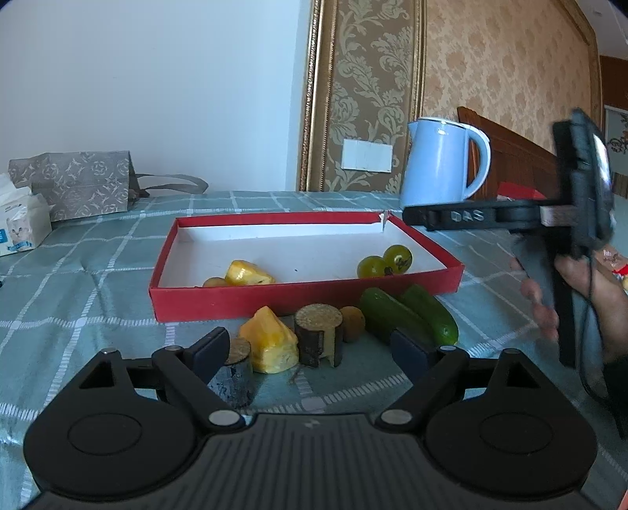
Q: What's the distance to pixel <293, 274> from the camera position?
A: 12.4 inches
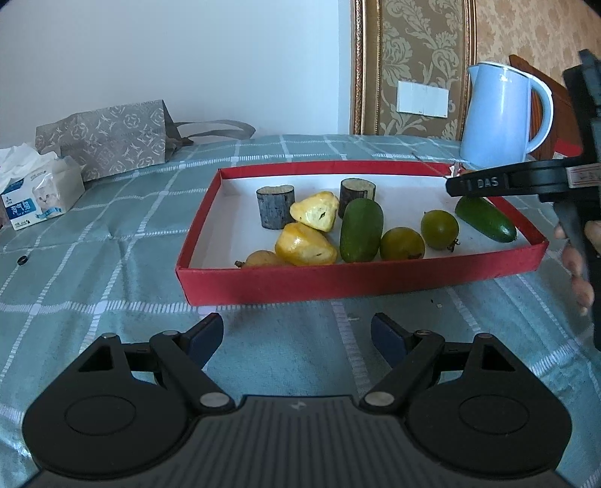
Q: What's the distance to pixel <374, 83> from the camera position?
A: 23.6 inches
